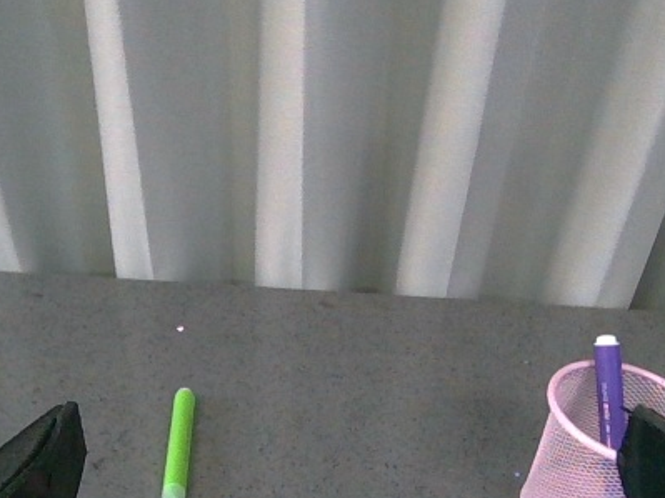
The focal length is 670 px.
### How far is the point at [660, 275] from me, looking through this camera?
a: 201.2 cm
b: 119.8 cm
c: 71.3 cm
c

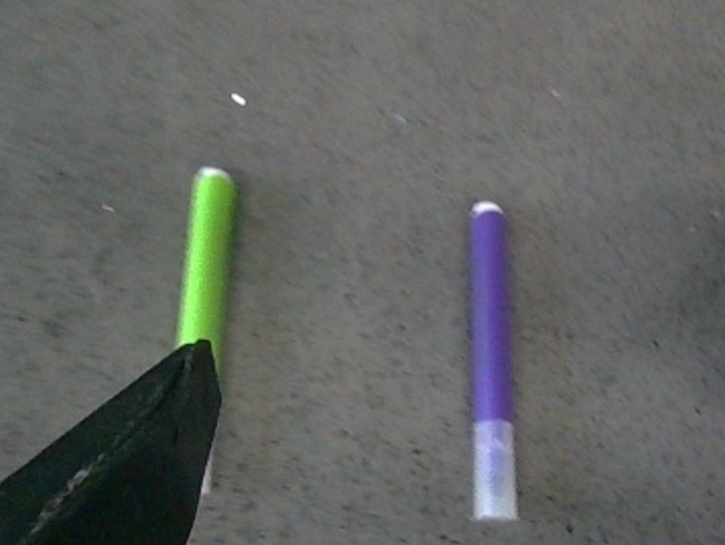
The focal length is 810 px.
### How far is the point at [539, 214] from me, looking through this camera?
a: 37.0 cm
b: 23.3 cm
a

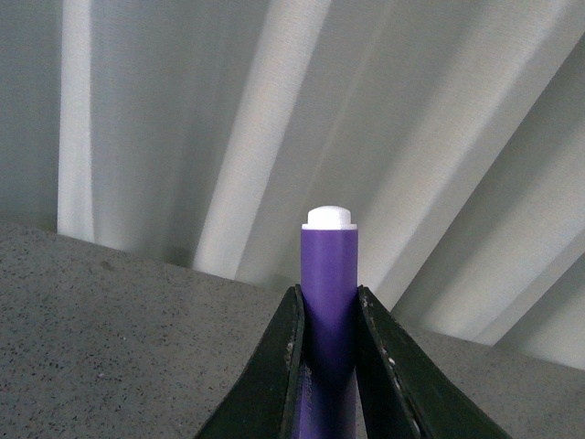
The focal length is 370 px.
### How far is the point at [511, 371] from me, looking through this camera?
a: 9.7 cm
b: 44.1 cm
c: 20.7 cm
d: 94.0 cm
b

